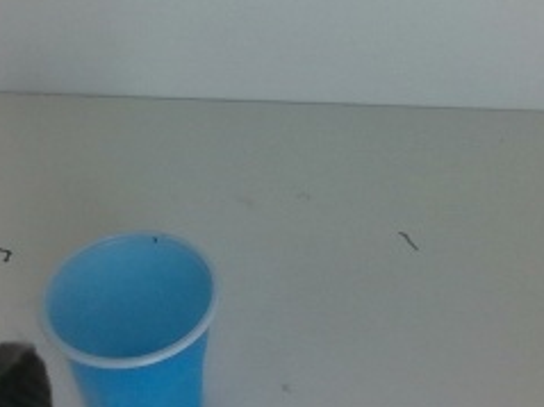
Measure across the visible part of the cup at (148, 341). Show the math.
Physical span ≈ 6.1 cm
Endpoints: (53, 341), (205, 341)
Span in the image = 205 − 53 = 152 px
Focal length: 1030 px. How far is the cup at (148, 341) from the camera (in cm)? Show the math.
Distance = focal length × physical span / span in the image = 1030 × 6.1 / 152 = 41.3 cm
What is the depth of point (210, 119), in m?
0.630
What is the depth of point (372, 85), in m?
0.635
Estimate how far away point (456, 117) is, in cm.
63.8
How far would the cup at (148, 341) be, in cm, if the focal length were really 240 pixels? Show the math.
Distance = focal length × physical span / span in the image = 240 × 6.1 / 152 = 9.6 cm
